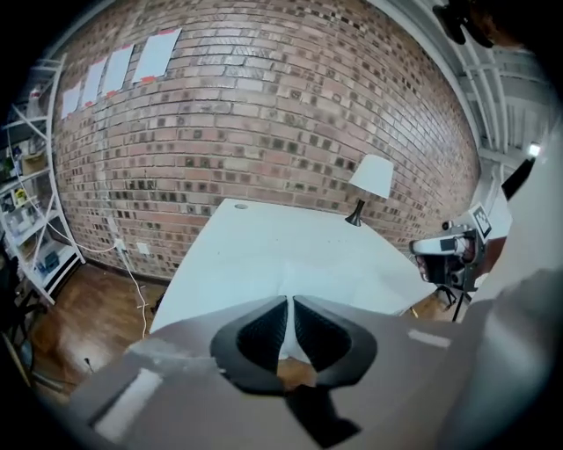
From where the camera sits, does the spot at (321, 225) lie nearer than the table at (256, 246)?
nope
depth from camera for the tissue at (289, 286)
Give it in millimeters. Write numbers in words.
two hundred sixty-one millimetres
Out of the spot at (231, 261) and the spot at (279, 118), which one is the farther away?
the spot at (279, 118)
